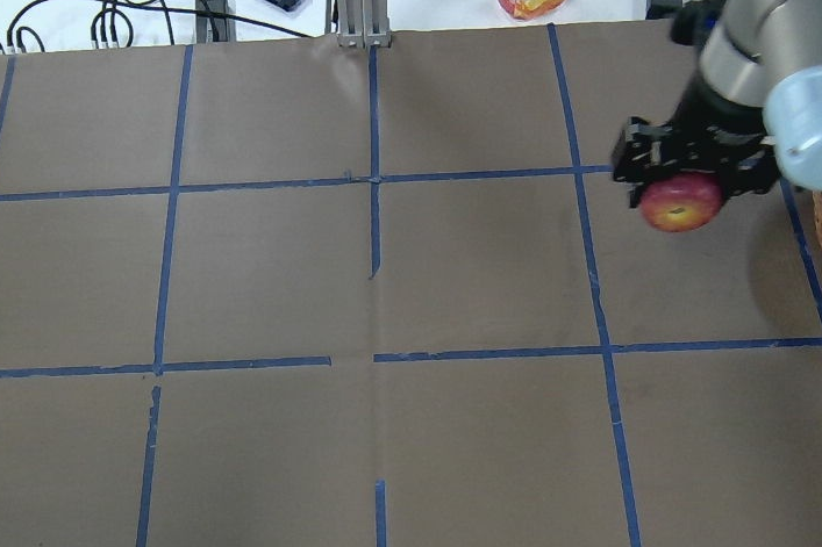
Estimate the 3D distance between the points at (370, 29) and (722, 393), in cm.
62.0
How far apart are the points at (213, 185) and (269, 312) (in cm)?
19.6
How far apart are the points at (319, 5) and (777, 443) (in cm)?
88.0
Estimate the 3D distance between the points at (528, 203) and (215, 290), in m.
0.378
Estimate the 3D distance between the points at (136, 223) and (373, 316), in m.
0.317
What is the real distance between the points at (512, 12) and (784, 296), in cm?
57.0
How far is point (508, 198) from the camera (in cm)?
95.4
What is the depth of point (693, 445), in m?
0.828
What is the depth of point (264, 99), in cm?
104.5
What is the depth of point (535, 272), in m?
0.915
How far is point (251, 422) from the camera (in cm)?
86.4
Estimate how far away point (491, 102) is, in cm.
102.3
